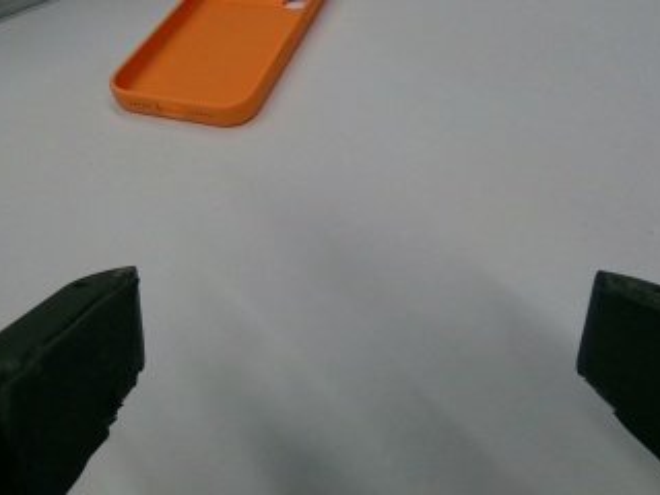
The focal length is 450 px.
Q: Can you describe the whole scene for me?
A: An empty orange phone case lies on a plain, pale grey-white surface, partly cut off by the top of the picture. Two dark gripper fingers reach in from the left and right edges, with nothing between them. Soft shadows fall across the lower part of the surface.
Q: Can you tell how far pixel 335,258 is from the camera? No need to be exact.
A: 6 inches
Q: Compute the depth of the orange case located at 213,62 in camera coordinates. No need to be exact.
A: 9 inches
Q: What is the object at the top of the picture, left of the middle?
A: It is an orange phone case.
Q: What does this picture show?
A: It shows a gripper's two dark fingers held open over a pale surface, with an orange phone case lying farther away.
